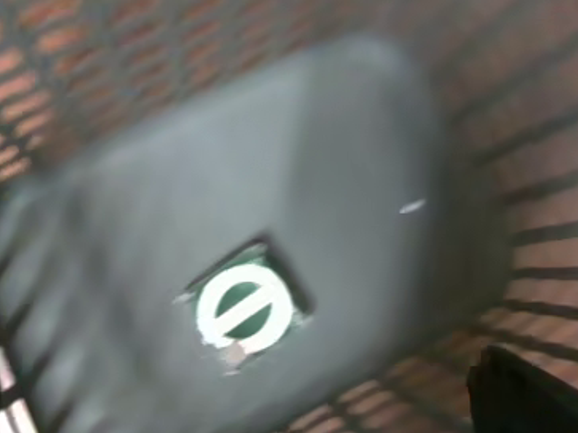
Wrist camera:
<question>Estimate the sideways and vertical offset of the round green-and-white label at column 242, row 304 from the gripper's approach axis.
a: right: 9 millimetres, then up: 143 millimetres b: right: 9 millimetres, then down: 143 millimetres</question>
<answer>b</answer>
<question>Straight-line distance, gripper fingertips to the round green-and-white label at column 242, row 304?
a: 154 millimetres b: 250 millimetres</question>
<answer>b</answer>
